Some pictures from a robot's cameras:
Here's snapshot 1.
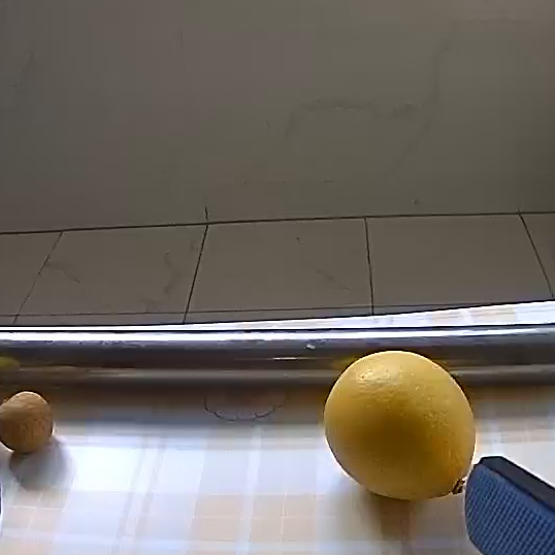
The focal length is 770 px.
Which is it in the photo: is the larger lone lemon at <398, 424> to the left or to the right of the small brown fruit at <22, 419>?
right
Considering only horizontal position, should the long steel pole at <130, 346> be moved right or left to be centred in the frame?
right
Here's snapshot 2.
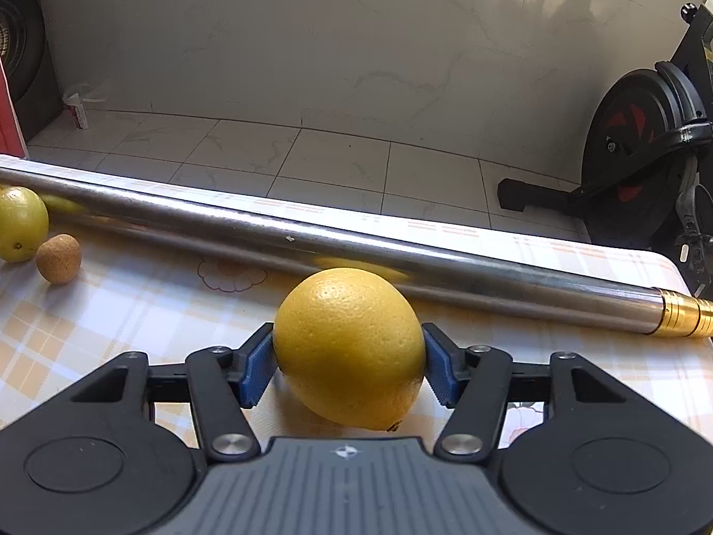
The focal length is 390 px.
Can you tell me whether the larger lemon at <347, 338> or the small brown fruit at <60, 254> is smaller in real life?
small brown fruit
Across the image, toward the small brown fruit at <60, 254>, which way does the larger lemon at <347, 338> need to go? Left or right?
left
